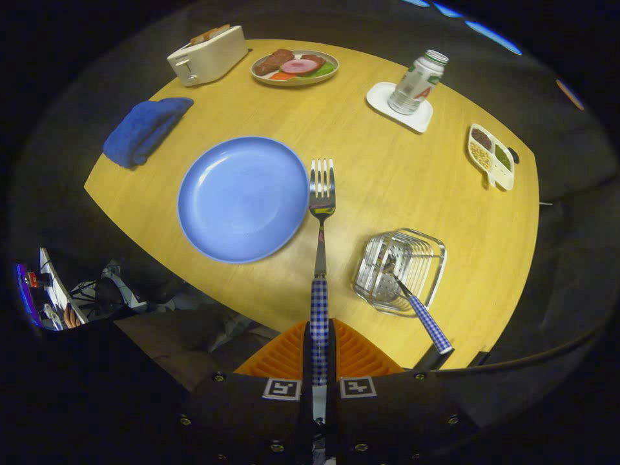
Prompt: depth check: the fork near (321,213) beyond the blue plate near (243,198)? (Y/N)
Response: N

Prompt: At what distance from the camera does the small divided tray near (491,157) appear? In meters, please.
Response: 0.306

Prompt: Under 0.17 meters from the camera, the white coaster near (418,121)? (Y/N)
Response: N

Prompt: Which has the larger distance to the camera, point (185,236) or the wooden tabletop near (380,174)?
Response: wooden tabletop near (380,174)

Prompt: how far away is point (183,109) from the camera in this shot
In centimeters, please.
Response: 32.0

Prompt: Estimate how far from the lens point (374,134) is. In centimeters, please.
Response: 33.3

